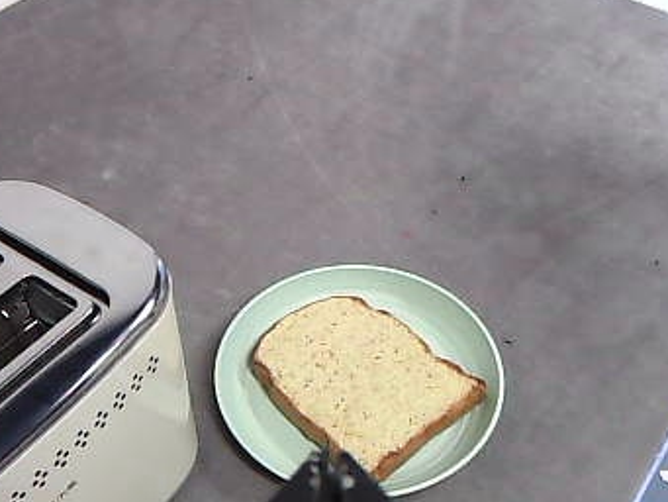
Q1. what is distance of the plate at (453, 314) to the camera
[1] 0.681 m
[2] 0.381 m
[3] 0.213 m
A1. 1

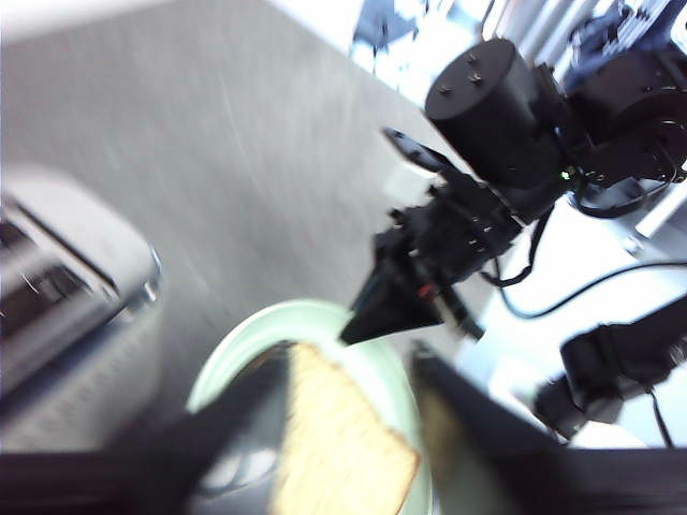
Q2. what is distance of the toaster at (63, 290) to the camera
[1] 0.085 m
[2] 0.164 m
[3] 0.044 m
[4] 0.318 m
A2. 4

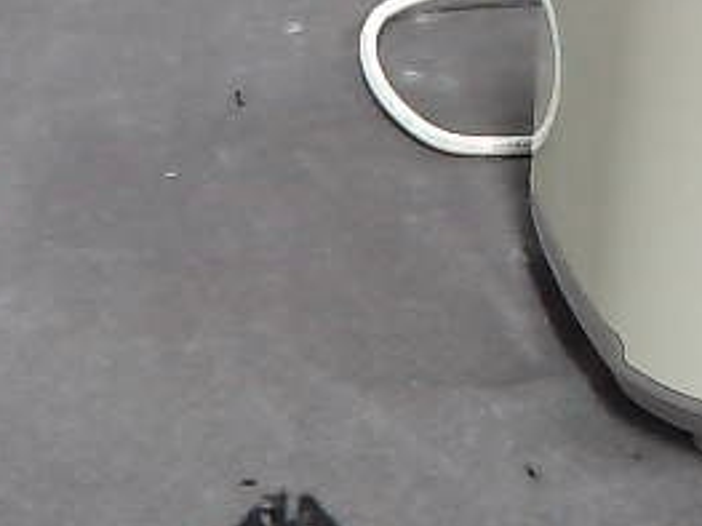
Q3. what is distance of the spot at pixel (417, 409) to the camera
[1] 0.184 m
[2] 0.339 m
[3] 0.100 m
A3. 2

